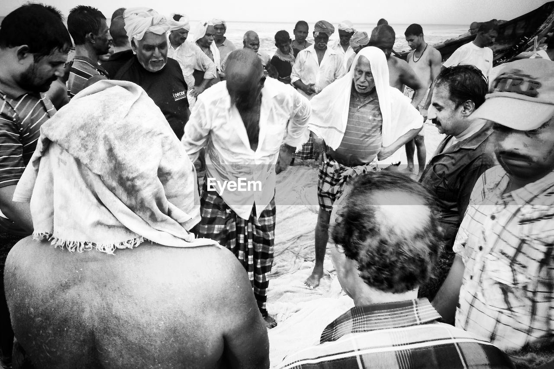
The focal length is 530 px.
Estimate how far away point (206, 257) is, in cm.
182.8
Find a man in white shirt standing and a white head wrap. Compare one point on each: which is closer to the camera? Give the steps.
Man in white shirt standing: at (246, 162), depth: about 295.3 cm
White head wrap: at (340, 104), depth: about 339.2 cm
Comparison: 295.3 < 339.2
Answer: man in white shirt standing
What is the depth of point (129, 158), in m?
1.764
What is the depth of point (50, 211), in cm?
183.2
